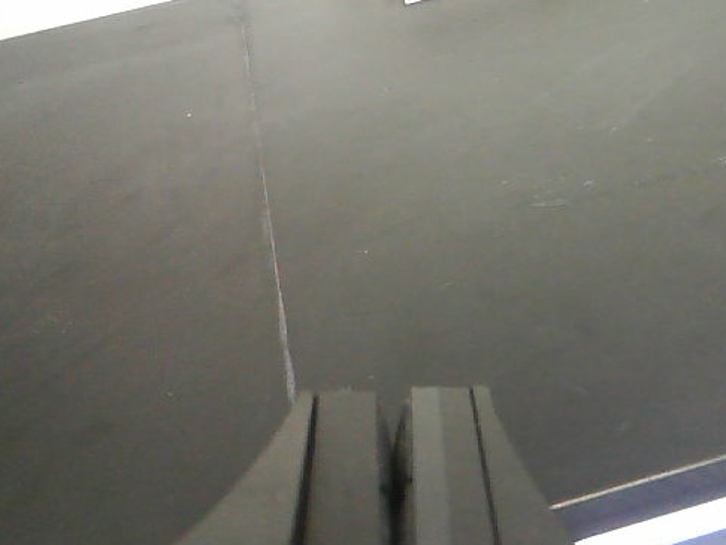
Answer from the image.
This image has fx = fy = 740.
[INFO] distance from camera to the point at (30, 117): 63.6 centimetres.
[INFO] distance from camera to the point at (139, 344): 36.5 centimetres.
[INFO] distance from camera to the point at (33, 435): 33.0 centimetres.
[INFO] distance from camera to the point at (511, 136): 45.0 centimetres.
